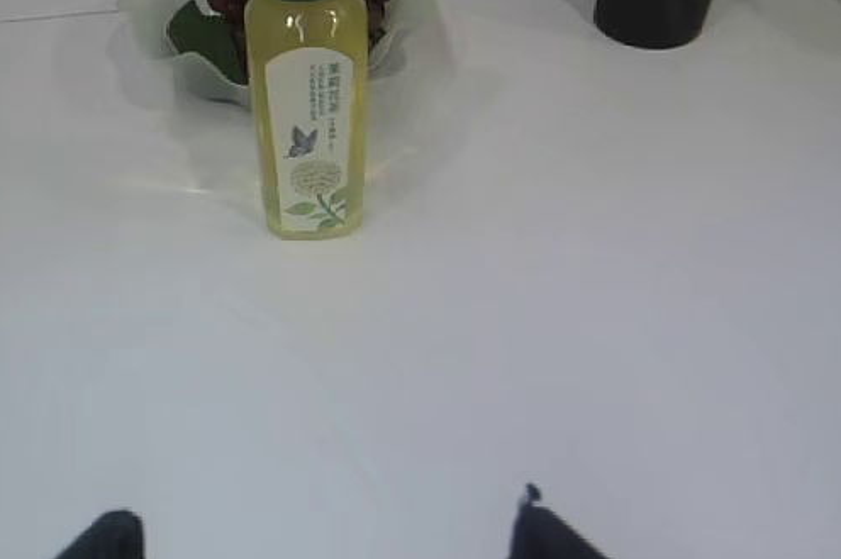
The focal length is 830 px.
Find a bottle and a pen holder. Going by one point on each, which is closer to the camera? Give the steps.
Bottle: pixel (309, 107), depth ≈ 42.9 cm
Pen holder: pixel (648, 4), depth ≈ 59.8 cm
Compare the depths: 42.9 < 59.8
Closer to the camera: bottle
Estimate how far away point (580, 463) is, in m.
0.399
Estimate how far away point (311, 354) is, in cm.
44.4
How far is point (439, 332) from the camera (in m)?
0.451
